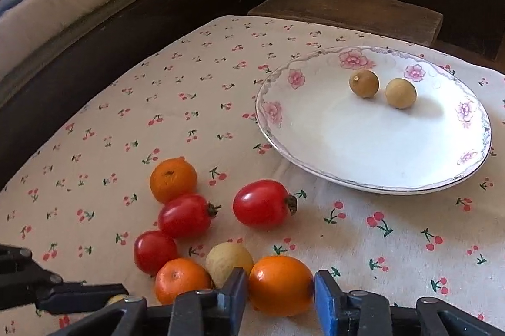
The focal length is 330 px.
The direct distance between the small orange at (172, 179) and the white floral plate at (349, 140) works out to 13.5 cm.
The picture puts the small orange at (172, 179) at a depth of 21.1 cm.
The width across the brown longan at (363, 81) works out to 2.7 cm.
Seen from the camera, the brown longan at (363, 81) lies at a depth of 26.1 cm.
